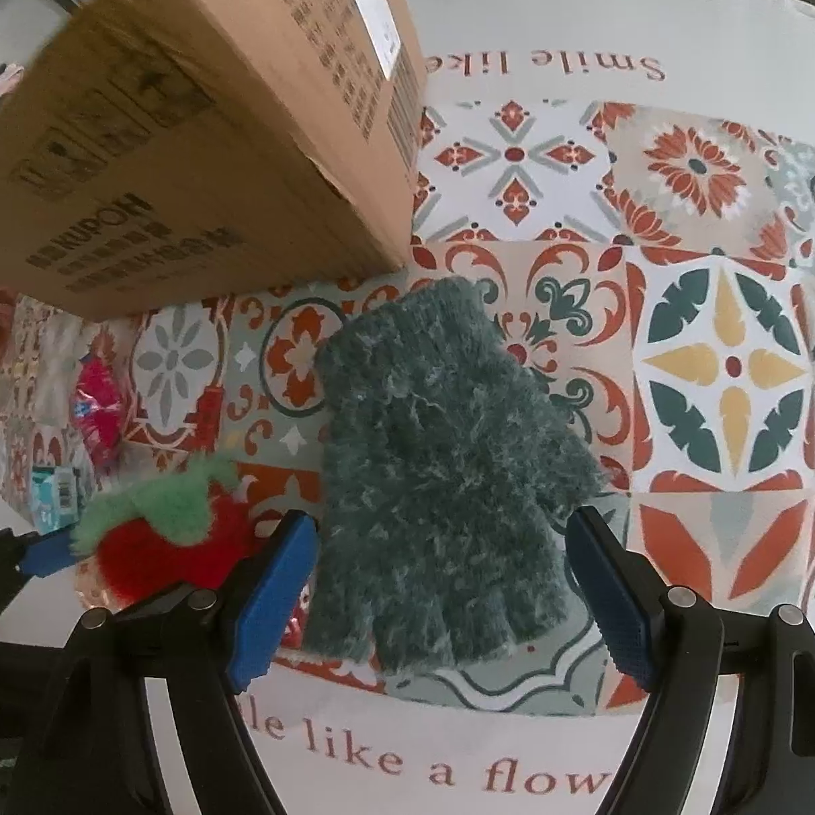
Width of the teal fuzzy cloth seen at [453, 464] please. 96 mm
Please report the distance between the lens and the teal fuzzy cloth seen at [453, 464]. 133 mm
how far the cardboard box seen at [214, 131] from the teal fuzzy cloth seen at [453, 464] 119 mm
